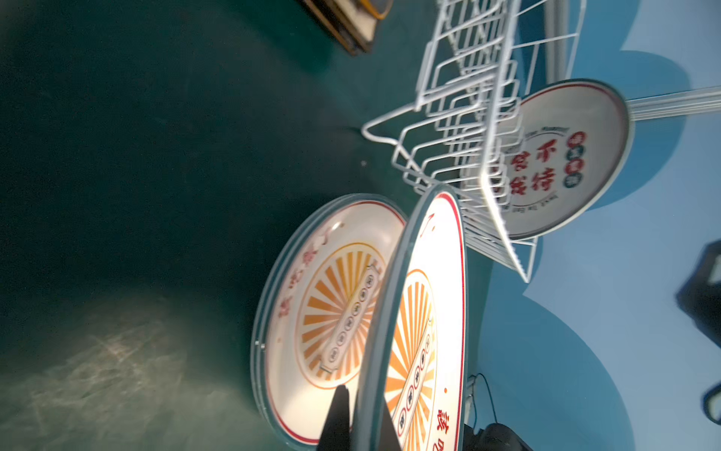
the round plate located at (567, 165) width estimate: 113 mm
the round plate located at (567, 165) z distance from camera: 291 mm
